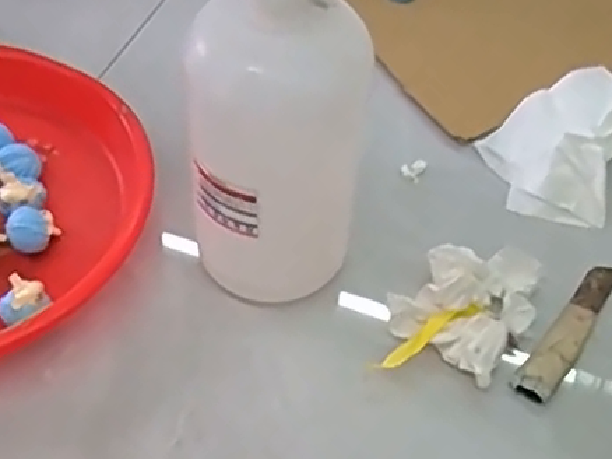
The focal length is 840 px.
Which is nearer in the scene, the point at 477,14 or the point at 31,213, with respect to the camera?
the point at 31,213

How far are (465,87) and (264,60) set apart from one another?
309 millimetres

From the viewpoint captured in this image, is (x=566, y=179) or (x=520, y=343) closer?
(x=520, y=343)

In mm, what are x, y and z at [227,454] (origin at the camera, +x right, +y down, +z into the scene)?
(-42, 119, 440)

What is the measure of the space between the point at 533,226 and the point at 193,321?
23.0 centimetres

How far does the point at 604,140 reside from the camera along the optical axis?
557 mm

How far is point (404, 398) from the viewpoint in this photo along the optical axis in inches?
18.09

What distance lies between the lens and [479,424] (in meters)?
0.453

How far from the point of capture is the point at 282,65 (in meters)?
0.376

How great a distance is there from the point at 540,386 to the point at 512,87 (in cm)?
27.4

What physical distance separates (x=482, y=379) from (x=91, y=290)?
223 mm

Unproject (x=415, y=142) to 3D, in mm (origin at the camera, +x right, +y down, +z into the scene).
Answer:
(76, -61, 585)

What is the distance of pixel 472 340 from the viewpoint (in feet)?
1.538

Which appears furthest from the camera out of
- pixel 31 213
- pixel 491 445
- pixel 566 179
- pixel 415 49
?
pixel 415 49

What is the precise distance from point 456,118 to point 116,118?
0.254 m

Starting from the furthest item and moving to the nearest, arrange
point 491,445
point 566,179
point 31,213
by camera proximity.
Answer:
point 566,179 > point 31,213 > point 491,445

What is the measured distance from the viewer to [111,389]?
1.495 feet

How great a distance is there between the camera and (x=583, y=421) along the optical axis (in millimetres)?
454

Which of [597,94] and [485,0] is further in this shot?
[485,0]

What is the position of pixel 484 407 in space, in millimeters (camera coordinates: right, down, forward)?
(99, 99, 458)

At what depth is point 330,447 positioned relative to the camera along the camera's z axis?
0.445 meters

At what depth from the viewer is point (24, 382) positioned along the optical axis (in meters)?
0.454
